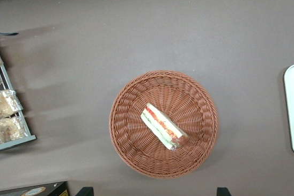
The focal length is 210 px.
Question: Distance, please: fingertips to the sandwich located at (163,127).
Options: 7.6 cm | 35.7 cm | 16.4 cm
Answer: 35.7 cm

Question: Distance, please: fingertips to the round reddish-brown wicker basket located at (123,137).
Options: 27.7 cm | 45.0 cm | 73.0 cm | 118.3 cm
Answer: 45.0 cm

